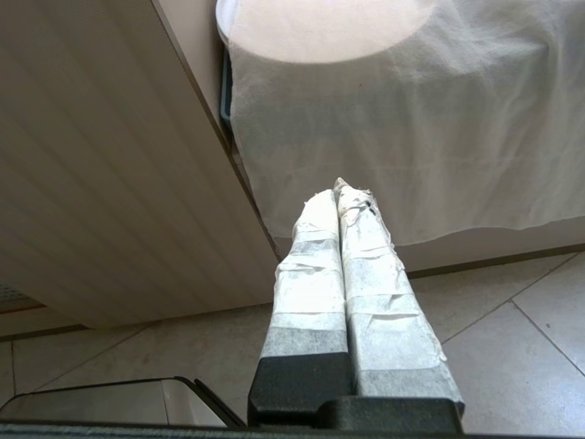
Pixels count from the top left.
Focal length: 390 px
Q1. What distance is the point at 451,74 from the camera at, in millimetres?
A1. 379 millimeters

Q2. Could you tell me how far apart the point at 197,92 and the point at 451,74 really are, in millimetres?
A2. 246 millimeters

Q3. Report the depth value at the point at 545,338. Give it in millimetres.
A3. 644 millimeters

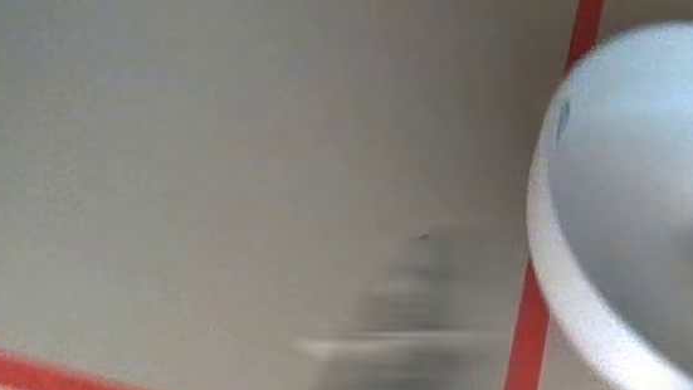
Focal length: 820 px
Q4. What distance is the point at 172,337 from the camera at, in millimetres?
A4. 222 millimeters

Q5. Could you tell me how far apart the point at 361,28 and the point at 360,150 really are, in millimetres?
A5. 50 millimeters

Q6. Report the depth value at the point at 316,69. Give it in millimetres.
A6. 276 millimeters

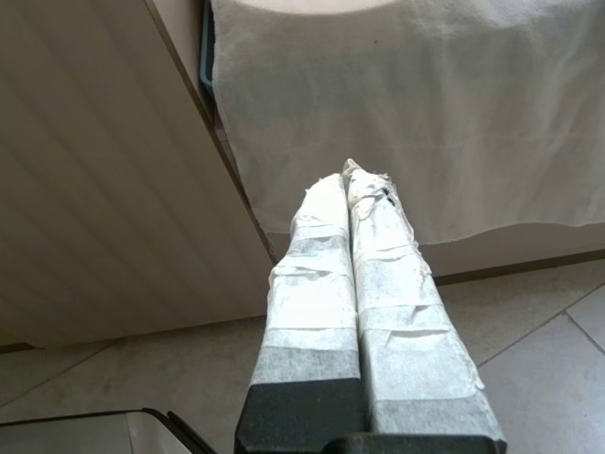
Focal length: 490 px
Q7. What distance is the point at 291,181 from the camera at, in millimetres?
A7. 491 millimeters

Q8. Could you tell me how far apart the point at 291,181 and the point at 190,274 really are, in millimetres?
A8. 211 millimeters

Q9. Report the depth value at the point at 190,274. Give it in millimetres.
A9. 622 millimeters

